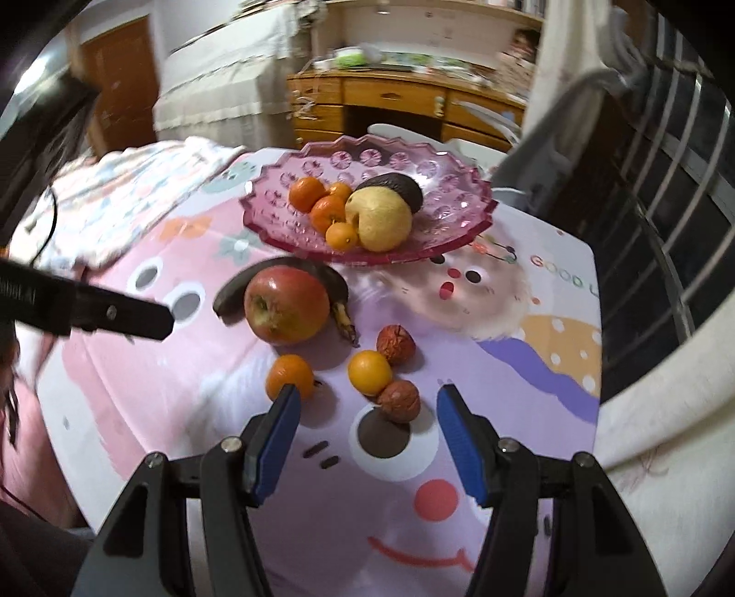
The image puts point (573, 214) at a depth of 70.0cm.
Looking at point (424, 111) and point (262, 470), the one further back is point (424, 111).
Point (474, 286) is at a depth of 28.1cm.
The camera is separated from point (433, 124) by 121.6cm.
From the lens, point (289, 177) is about 32.4cm away.
